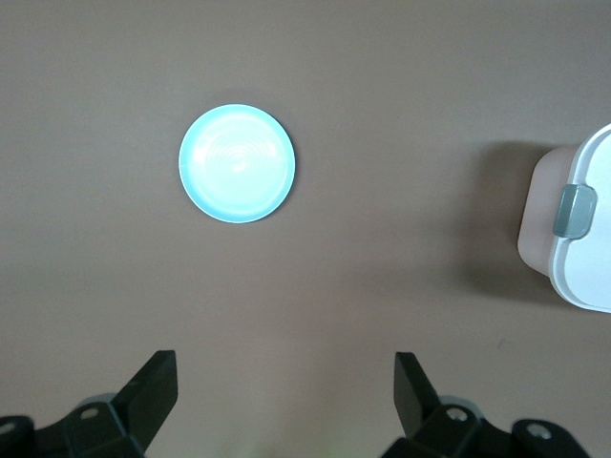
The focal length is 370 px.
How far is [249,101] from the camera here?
1.921 feet

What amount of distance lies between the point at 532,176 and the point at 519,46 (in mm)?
200

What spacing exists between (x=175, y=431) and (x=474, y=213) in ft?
2.16

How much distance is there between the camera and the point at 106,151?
0.60m

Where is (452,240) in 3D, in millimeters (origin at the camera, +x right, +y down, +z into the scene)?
(237, 13, 609)

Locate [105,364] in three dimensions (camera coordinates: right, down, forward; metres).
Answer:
(-0.366, 0.236, 0.662)

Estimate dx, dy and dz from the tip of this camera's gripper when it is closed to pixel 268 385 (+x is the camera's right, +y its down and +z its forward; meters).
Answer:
(-0.061, 0.209, 0.493)

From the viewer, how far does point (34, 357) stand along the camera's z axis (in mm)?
664

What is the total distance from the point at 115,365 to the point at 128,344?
0.162 ft

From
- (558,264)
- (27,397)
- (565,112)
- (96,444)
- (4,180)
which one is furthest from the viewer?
(27,397)

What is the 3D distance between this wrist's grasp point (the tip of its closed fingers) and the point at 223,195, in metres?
0.47

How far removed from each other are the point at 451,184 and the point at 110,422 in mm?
585

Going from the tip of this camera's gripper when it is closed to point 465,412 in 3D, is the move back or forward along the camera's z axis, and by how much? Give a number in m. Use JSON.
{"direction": "back", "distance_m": 0.061}

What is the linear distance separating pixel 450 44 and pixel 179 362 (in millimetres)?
691

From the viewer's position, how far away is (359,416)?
66.2 centimetres

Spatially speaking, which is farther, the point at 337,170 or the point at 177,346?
the point at 177,346

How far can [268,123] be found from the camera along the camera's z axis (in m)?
0.58

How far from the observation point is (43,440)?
10.1cm

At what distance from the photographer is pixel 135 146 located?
601 mm

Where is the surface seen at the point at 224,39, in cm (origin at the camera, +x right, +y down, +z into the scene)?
(-13.0, -30.2, 57.2)

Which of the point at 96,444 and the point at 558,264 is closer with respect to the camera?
the point at 96,444

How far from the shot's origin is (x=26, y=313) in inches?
25.63

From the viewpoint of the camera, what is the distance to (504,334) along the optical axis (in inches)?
24.79

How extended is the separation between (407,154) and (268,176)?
0.735 feet

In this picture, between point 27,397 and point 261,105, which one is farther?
point 27,397

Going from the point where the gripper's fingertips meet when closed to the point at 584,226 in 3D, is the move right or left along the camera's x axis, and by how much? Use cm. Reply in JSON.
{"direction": "right", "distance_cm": 34.5}

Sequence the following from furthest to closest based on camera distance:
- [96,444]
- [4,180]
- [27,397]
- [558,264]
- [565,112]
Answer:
[27,397]
[4,180]
[565,112]
[558,264]
[96,444]
